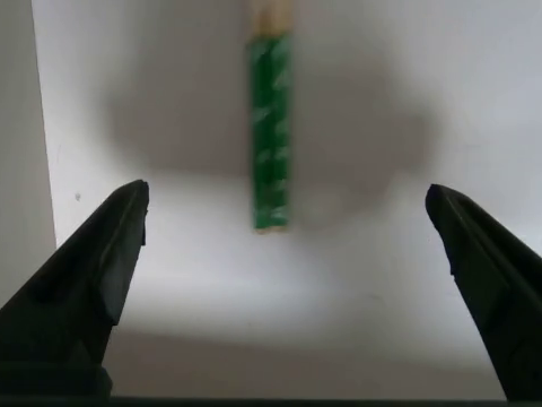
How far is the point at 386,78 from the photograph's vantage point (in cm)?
14.4

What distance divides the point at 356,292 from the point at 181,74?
12.4 cm

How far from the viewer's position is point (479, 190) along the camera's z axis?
0.157 meters

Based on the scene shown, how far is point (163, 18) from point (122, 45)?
19mm

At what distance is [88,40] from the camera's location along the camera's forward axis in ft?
0.462

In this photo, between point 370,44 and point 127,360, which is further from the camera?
point 127,360

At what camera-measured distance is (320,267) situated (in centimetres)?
17.3

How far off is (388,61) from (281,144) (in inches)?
2.02

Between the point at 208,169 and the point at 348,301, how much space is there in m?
0.091

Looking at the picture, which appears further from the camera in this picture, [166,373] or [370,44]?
[166,373]

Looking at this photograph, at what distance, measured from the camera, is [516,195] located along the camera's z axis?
6.19 inches

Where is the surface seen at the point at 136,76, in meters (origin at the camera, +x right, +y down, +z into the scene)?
(-0.054, -0.050, 0.146)

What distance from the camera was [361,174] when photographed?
0.158 m

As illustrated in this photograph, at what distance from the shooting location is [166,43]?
0.142 m

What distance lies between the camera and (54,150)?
15.6 cm

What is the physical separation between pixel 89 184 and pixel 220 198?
5.8 centimetres

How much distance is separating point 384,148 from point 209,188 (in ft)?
0.247

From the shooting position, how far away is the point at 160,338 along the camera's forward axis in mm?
190

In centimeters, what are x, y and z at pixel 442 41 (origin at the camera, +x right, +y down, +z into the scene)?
(6.4, -6.0, 13.9)

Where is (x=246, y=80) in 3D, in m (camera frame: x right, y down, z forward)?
(-0.010, -0.048, 0.146)
